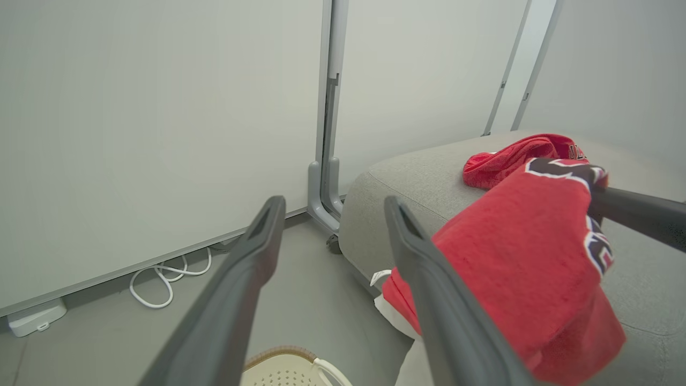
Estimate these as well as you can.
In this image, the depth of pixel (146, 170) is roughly 555 mm.
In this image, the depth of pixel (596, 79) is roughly 1039 mm.
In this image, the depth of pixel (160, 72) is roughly 499 mm.
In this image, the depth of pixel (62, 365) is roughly 473 mm.
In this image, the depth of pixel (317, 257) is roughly 810 mm.
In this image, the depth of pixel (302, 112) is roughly 734 mm.
